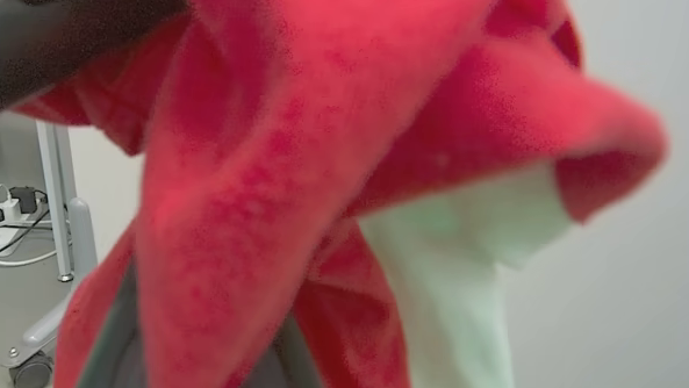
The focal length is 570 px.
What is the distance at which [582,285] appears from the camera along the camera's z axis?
655 mm

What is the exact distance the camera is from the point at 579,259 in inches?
25.38

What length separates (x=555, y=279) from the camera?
66.1 centimetres

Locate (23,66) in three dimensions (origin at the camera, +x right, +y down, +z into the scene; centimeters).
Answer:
(-4.3, -1.7, 6.8)

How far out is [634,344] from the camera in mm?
662

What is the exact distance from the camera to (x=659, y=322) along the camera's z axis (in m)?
0.646

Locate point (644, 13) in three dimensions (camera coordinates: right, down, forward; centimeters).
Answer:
(25.0, -15.5, 54.5)

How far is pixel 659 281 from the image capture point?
0.630m

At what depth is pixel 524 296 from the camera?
67.8cm

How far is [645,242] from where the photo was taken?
62.0cm

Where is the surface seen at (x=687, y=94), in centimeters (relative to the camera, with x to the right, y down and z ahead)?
(28.9, -8.6, 56.1)

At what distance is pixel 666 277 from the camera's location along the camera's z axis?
0.627 metres
